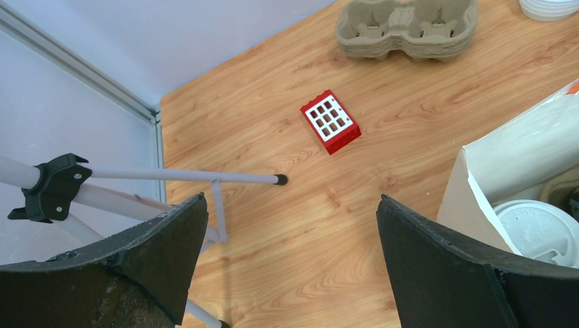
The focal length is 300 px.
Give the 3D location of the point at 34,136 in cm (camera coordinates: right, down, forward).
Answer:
(-42.3, -4.9, 47.4)

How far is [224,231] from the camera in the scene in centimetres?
46.6

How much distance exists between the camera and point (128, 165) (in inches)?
24.99

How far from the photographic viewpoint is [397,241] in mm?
121

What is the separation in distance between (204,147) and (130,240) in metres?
0.55

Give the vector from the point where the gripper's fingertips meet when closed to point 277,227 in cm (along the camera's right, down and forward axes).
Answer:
(-2.7, 8.4, 34.0)

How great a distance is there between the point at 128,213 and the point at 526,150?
1.270ft

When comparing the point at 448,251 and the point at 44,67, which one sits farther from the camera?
the point at 44,67

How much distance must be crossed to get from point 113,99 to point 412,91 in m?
0.64

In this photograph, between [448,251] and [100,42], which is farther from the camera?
[100,42]

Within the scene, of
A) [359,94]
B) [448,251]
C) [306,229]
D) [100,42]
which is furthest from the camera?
[100,42]

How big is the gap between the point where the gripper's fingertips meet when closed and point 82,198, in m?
0.24

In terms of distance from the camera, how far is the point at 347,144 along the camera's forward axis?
19.68 inches

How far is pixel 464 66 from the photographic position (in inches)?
18.71

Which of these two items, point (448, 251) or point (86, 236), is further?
point (86, 236)

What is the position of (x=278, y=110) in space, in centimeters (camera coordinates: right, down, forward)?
(-3.3, -11.1, 58.3)

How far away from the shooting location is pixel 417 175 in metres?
0.44

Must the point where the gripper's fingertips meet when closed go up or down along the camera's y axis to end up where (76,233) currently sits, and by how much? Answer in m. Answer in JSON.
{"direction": "down", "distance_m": 0.044}

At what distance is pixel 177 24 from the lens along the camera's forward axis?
0.60 metres

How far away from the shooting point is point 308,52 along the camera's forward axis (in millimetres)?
613

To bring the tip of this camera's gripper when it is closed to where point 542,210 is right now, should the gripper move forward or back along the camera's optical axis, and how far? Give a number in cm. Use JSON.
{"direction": "forward", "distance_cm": 11.9}

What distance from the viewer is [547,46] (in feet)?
1.44

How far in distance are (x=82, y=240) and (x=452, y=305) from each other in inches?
12.44

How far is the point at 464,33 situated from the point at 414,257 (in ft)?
1.43

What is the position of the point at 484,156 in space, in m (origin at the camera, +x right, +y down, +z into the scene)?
(0.128, -0.007, 0.197)

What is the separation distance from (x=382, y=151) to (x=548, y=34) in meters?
0.30

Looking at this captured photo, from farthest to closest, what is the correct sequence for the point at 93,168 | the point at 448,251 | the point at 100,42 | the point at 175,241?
the point at 100,42 > the point at 93,168 > the point at 175,241 > the point at 448,251
